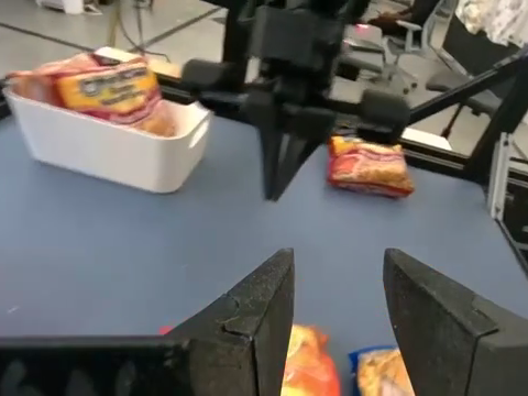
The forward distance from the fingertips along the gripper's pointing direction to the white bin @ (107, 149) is 28.5 centimeters.
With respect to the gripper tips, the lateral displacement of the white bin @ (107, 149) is 23.0 centimeters left.
